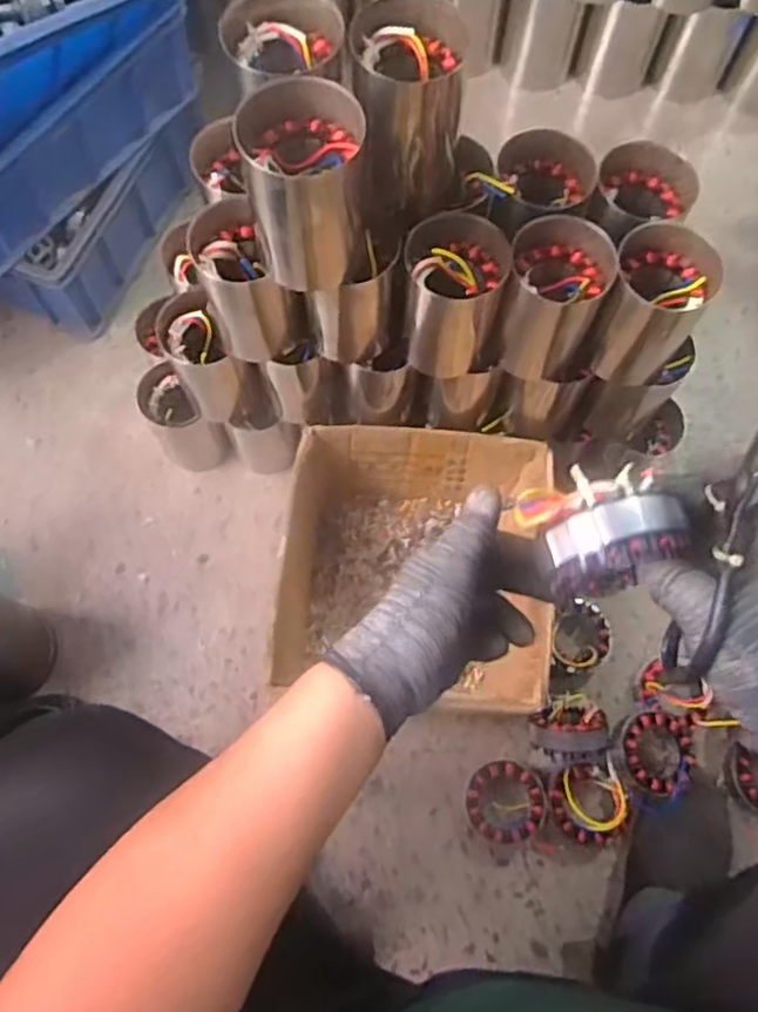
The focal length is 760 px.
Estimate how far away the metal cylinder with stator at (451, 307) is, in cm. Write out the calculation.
Endpoints: (455, 210), (455, 378)
Real size ≈ 16.2 cm
Apparent size = 378 - 210 = 168 px
Distance = focal length * real size / apparent size = 760 * 16.2 / 168 = 73.3 cm
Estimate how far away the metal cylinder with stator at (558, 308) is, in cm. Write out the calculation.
Endpoints: (570, 216), (545, 380)
Real size ≈ 16.2 cm
Apparent size = sqrt((570 - 545)^2 + (380 - 216)^2) = 166 px
Distance = focal length * real size / apparent size = 760 * 16.2 / 166 = 74.2 cm
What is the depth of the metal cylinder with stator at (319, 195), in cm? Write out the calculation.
Endpoints: (298, 77), (298, 292)
Real size ≈ 17.5 cm
Apparent size = 292 - 77 = 215 px
Distance = focal length * real size / apparent size = 760 * 17.5 / 215 = 61.9 cm
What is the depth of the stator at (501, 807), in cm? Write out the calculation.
Endpoints: (506, 759), (506, 845)
Real size ≈ 9.5 cm
Apparent size = 845 - 759 = 86 px
Distance = focal length * real size / apparent size = 760 * 9.5 / 86 = 84.0 cm
